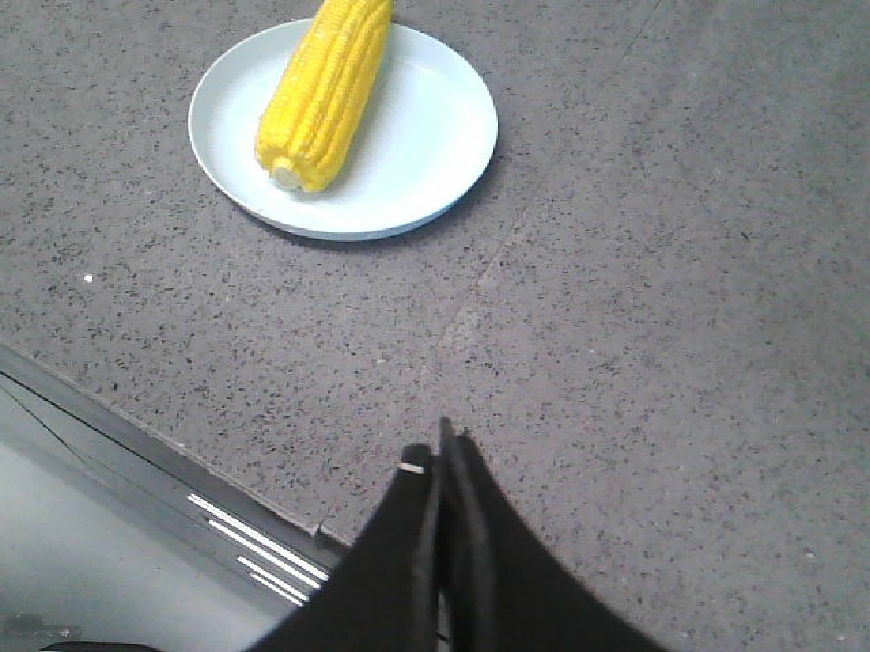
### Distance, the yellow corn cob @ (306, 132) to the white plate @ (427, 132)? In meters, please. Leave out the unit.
0.097

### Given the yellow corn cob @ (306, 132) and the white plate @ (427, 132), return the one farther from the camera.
white plate

